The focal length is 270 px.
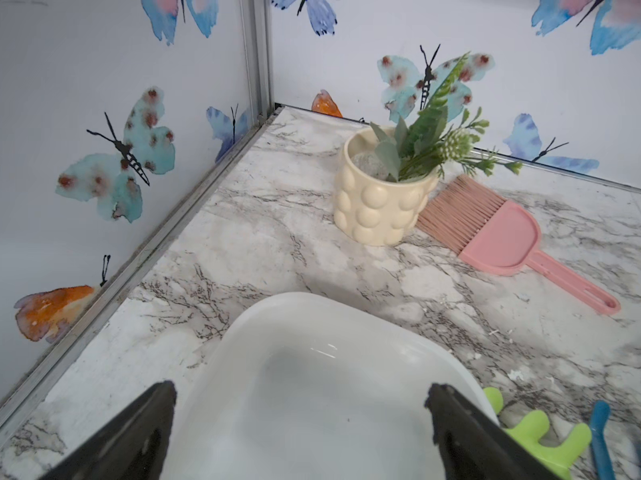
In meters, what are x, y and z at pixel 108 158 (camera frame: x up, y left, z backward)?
(0.077, 0.213, -0.255)

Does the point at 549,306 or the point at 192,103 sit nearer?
the point at 549,306

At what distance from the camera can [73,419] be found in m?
0.178

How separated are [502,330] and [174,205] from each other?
400 millimetres

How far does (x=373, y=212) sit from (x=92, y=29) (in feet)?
0.929

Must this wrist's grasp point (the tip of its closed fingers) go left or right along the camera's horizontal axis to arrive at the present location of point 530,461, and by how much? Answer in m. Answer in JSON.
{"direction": "right", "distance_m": 0.054}

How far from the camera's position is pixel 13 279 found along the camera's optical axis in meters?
0.204

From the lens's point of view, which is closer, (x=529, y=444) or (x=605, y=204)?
(x=529, y=444)

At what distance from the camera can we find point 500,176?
1.290 feet

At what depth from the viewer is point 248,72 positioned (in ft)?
1.415

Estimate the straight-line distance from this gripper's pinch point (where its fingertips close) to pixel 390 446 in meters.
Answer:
0.141

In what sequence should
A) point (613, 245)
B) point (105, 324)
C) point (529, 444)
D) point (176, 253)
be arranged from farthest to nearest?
point (613, 245) > point (176, 253) > point (105, 324) > point (529, 444)

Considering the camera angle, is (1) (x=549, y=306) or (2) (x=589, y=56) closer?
(1) (x=549, y=306)

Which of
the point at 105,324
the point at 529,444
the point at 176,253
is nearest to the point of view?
the point at 529,444

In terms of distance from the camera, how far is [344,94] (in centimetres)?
45.1

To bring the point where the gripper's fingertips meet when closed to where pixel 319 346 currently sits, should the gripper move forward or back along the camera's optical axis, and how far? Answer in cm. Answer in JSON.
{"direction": "forward", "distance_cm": 13.4}

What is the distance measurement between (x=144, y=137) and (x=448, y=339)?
36.5 centimetres

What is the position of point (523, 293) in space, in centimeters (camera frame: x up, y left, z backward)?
(-4.9, -19.8, -28.1)

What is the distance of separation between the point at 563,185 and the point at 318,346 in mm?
399

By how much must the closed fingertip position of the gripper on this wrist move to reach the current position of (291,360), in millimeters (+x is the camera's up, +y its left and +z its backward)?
(-41, 18, -124)

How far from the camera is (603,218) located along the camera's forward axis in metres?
0.362

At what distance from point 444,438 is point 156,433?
0.295ft

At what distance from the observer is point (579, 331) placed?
0.864 ft

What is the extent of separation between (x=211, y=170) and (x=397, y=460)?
407 millimetres

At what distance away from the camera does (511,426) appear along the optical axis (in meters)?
0.210

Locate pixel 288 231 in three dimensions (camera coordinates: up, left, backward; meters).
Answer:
(0.009, 0.036, -0.298)

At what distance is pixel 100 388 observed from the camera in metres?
0.191
